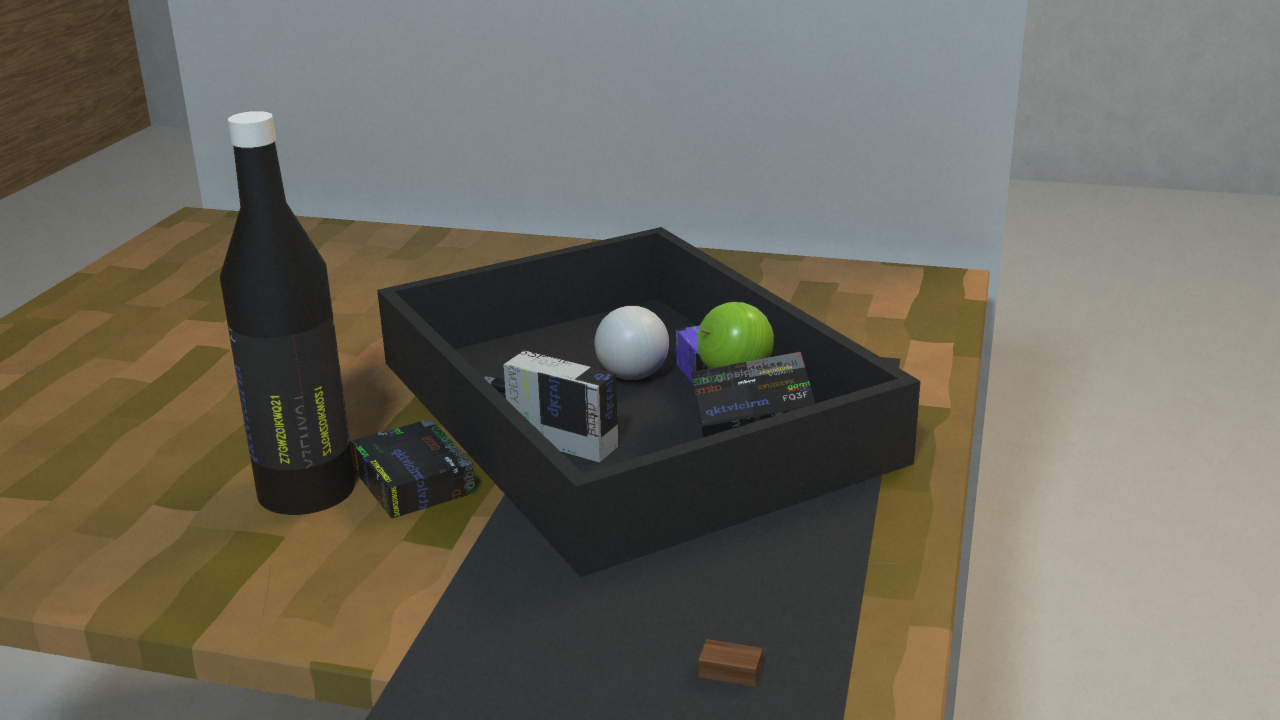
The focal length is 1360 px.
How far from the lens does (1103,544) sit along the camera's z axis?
236.1 centimetres

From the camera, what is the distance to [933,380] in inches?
48.01

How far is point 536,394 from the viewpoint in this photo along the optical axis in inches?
43.31

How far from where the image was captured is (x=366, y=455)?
106.4 centimetres

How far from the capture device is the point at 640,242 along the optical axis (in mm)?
1350

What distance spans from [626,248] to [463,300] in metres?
0.176

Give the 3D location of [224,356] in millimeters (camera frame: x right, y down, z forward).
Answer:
(-396, -3, 1295)

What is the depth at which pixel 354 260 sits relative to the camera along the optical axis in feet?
4.950

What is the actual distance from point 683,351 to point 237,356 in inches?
15.96

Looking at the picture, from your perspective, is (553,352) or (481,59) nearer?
(553,352)

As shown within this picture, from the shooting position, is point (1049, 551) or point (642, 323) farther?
point (1049, 551)

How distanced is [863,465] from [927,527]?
0.078 m

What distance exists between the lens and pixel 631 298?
1.370 m

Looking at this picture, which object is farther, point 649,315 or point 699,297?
point 699,297

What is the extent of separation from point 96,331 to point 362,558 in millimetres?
528

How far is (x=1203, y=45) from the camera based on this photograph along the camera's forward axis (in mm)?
3802

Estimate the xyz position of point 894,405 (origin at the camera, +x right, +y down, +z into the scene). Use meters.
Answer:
(0.197, 0.035, 1.051)

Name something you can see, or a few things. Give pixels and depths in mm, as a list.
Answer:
- box (565,403): 1088 mm
